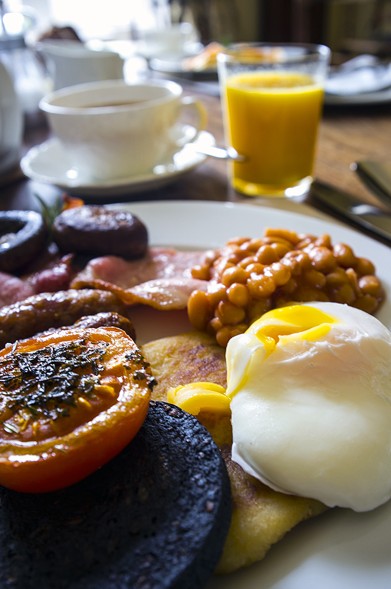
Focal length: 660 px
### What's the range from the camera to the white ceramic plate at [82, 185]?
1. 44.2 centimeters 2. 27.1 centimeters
1

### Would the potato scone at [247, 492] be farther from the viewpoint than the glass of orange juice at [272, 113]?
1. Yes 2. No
2

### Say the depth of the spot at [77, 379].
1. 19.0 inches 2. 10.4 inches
2

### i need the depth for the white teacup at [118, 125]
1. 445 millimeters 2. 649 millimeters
1

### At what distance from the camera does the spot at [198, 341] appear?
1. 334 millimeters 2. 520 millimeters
1

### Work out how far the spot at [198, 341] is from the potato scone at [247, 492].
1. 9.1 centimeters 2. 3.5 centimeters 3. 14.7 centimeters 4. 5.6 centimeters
1

